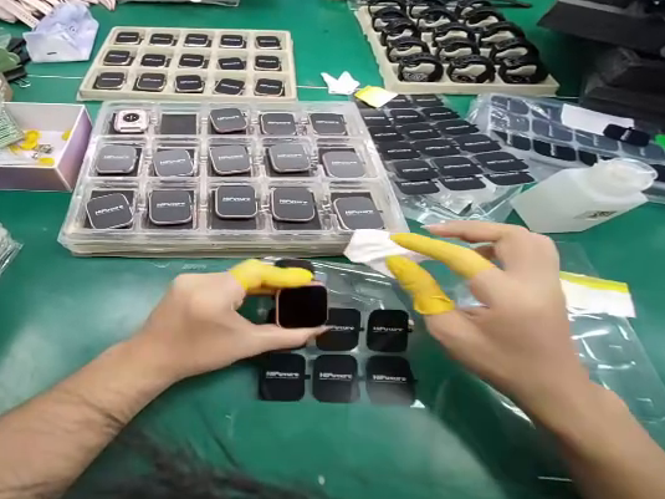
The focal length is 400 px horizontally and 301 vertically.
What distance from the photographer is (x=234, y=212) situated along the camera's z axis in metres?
0.349

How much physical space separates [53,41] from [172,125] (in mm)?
288

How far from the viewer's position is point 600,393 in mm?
318

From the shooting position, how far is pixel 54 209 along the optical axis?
345 millimetres

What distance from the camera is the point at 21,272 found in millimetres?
317

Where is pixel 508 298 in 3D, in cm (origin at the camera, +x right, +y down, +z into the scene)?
(9.6, 3.3, 29.3)

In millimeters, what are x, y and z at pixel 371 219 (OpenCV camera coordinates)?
(32, -36, 384)

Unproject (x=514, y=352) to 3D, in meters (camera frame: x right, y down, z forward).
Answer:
(0.097, 0.073, 0.299)

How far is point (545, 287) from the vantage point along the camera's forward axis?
11.73 inches

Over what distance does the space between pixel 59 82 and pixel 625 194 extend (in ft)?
2.146

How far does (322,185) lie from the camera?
38.4cm

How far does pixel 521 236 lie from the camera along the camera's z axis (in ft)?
1.001

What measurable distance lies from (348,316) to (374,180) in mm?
166

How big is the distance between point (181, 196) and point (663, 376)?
1.422ft

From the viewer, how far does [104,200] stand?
1.034ft

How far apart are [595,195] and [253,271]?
32.6 cm

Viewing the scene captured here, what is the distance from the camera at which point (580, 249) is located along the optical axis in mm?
494
